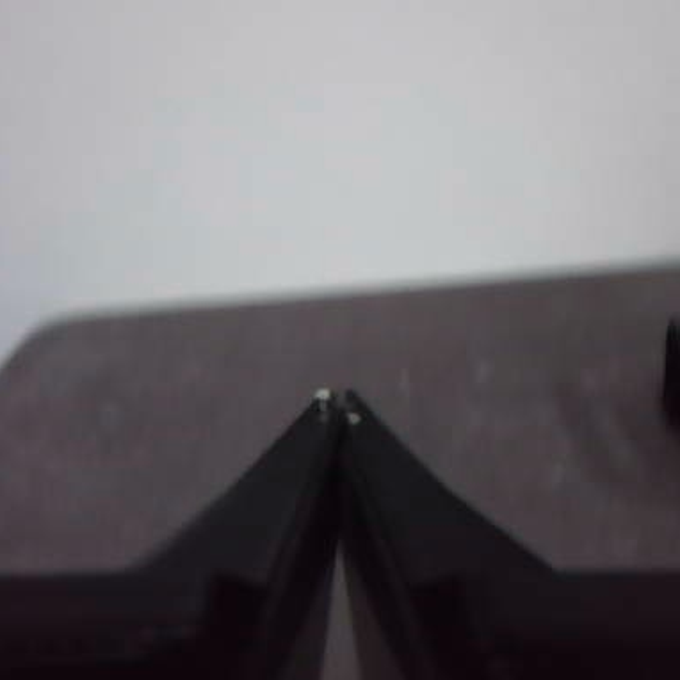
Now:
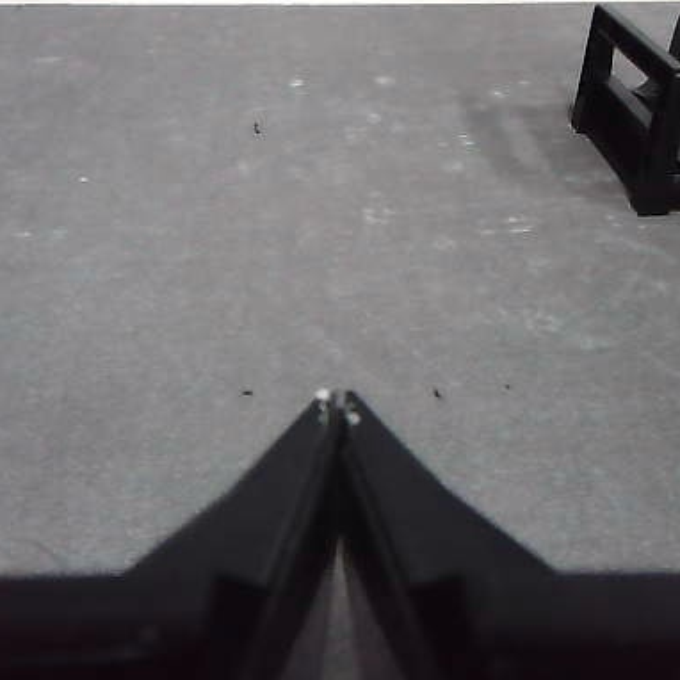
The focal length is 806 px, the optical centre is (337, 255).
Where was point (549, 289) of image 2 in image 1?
hidden
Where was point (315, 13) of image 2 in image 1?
[417, 297]
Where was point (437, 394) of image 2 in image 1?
out of view
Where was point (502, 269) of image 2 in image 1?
hidden
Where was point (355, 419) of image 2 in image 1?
on the gripper
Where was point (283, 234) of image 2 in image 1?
hidden
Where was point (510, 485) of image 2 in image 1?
out of view
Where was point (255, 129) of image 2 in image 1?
hidden
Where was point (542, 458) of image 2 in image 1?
out of view
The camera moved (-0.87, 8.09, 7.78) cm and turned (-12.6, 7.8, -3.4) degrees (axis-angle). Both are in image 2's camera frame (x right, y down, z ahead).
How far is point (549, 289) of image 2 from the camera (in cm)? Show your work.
Same point in image 1: hidden, so can't triangulate
Depth by eye ≈ 36.7 cm
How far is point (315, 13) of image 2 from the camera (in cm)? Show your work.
Same point in image 1: (417, 297)
Lens distortion: small
With the camera's turn undone = (417, 297) rotated by (12.6, -7.8, 3.4) degrees = (310, 120)
Parallax in y = 120 - 13 = 107 px
Pixels from centre = 120 - 255 = -135 px
Depth = (focal length * move down - pixels from centre * move ahead) / parallax = (806 * 8.09 - (-135) * 7.78) / 107 = (6520.54 - (-1050.3)) / 107 = 7570.84 / 107 = 70.8 cm
